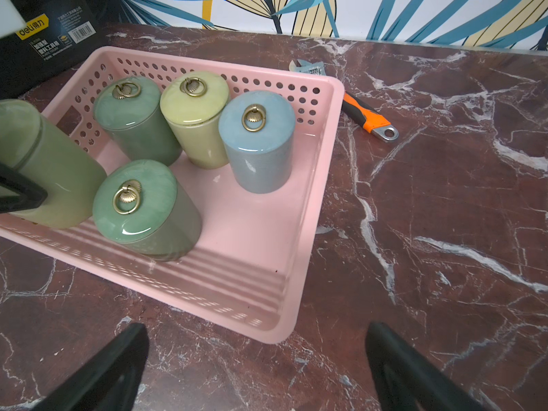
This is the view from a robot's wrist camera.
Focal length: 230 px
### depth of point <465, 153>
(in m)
Approx. 0.320 m.

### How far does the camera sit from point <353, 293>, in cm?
Approx. 25.3 cm.

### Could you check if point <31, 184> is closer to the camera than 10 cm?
No.

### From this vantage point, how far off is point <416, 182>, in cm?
Approx. 30.5 cm.

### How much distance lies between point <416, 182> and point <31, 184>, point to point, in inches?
Approx. 15.3 in.

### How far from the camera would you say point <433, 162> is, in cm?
Approx. 31.5 cm.

